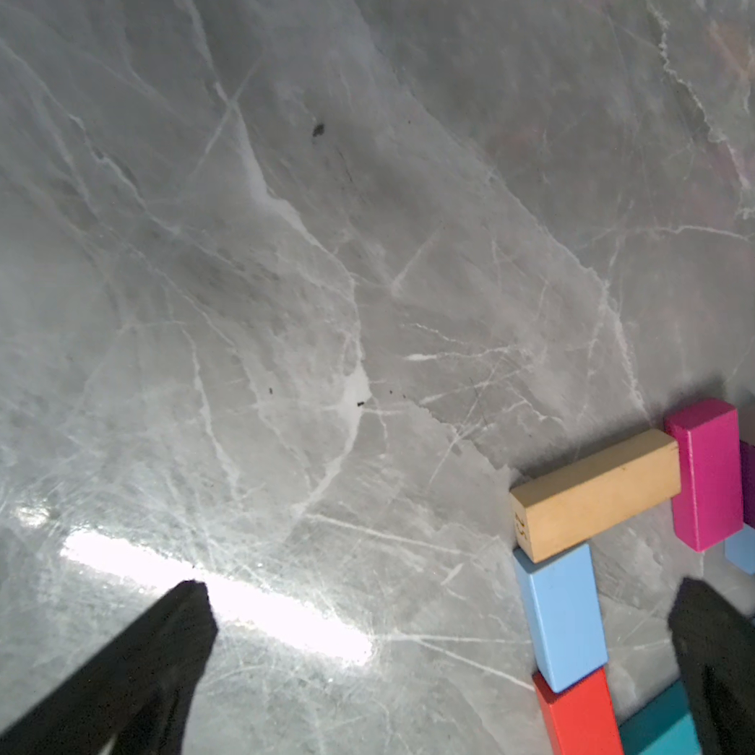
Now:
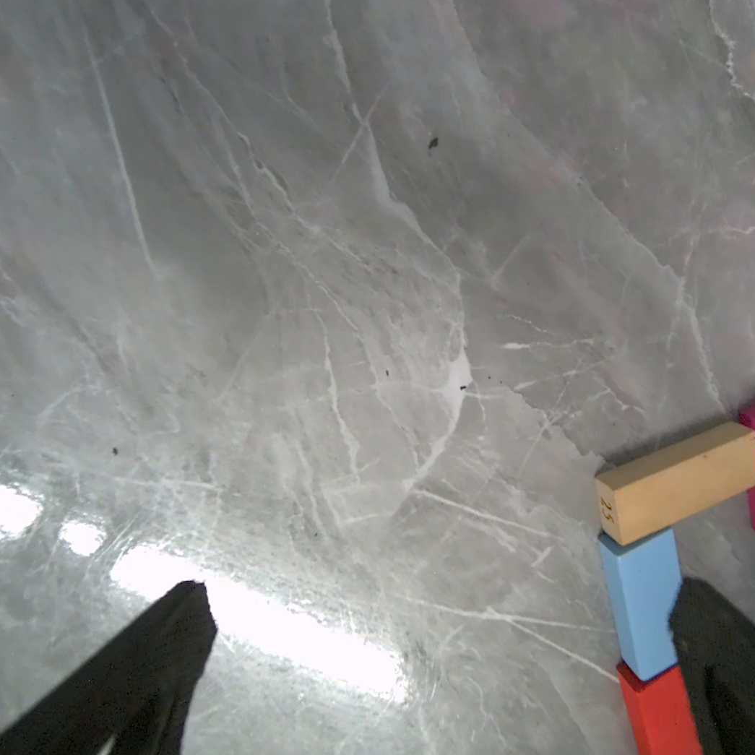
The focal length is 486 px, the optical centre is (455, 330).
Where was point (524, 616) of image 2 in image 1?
[434, 634]
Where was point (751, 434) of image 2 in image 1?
[673, 444]
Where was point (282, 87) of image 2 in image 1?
[123, 60]
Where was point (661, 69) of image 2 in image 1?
[587, 50]
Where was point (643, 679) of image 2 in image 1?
[556, 689]
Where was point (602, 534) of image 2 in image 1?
[516, 548]
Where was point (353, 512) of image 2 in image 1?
[236, 541]
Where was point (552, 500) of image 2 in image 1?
[463, 516]
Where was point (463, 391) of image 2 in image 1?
[361, 407]
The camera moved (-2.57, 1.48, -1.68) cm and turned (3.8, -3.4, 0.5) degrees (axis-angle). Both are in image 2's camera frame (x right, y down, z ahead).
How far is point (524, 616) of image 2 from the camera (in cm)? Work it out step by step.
Same point in image 1: (434, 634)
Lens distortion: small, but non-square pixels can throw off triangulation
Depth by eye ≈ 20.6 cm
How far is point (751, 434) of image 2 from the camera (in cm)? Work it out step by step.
Same point in image 1: (673, 444)
Lens distortion: small
With the camera's turn undone = (673, 444) rotated by (-3.8, 3.4, -0.5) degrees = (714, 480)
Parallax in y = 480 − 434 = 46 px
Pixels from centre = 480 − 330 = 150 px
Depth = (focal length × move down − pixels from centre × move ahead) / parallax = (486 × 1.48 − 150 × (-1.68)) / 46 = (719.28 − (-252)) / 46 = 971.28 / 46 = 21.1 cm
